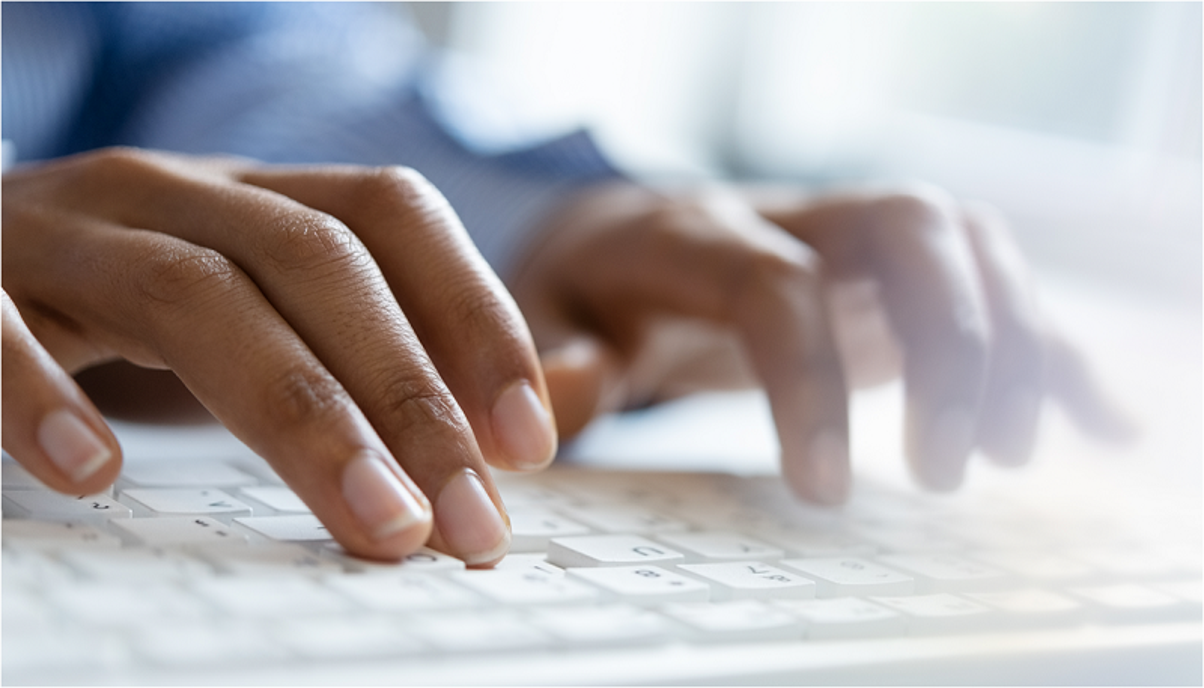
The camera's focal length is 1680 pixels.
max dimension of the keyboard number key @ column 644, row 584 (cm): 1.7
